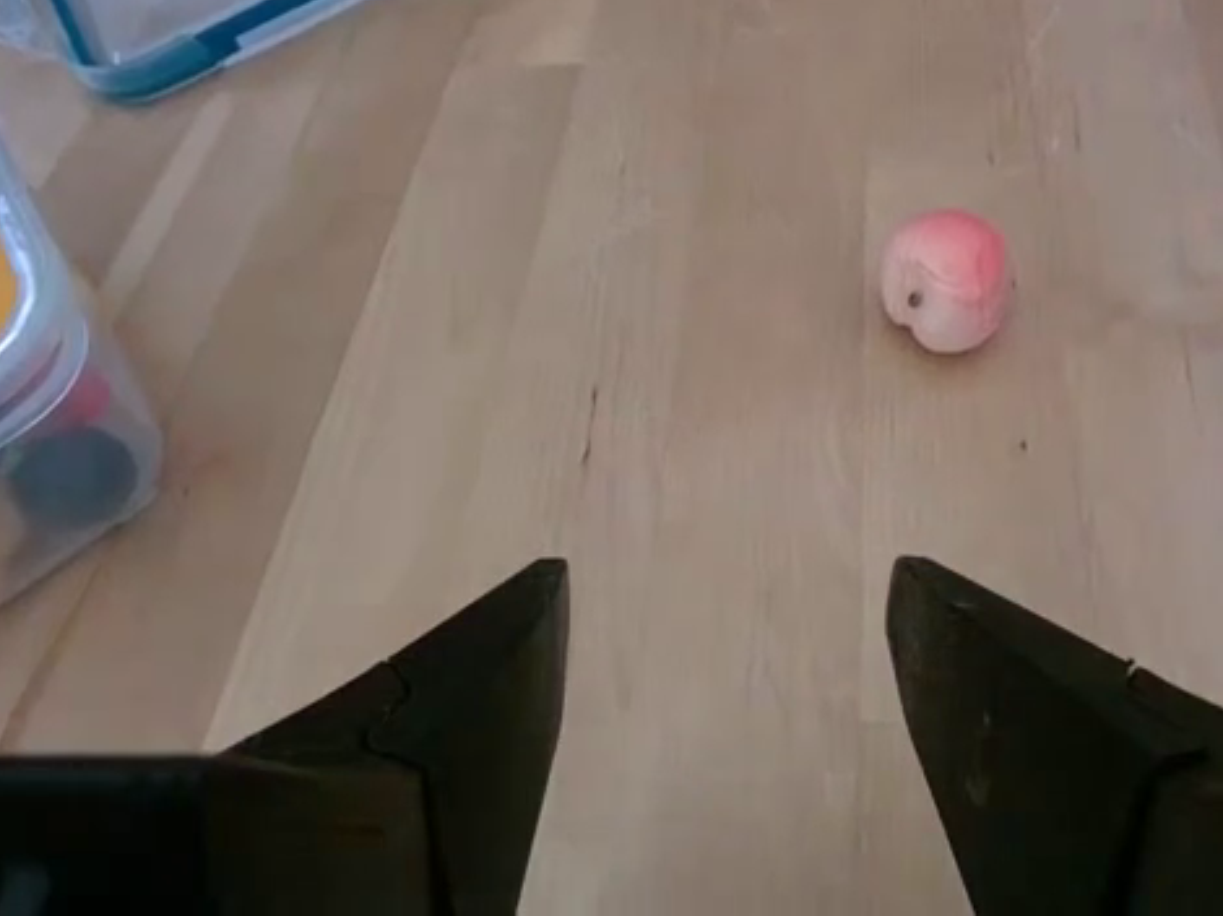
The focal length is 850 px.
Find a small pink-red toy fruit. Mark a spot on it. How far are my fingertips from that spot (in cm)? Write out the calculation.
Where the fingertips would meet: at (736, 605), depth ~ 11.0 cm
Small pink-red toy fruit: at (943, 261), depth ~ 19.0 cm
Forward = object depth - fingertip depth = 19.0 - 11.0 = 8.0 cm
Right of the fingertips ~ 5.4 cm
Down from the fingertips ~ -6.3 cm
Straight-line distance = sqrt(forward**2 + right**2 + down**2) = sqrt(8.0**2 + 5.4**2 + (-6.3)**2) = 11.5 cm
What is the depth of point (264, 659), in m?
0.19
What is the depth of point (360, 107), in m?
0.29
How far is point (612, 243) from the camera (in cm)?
23.8
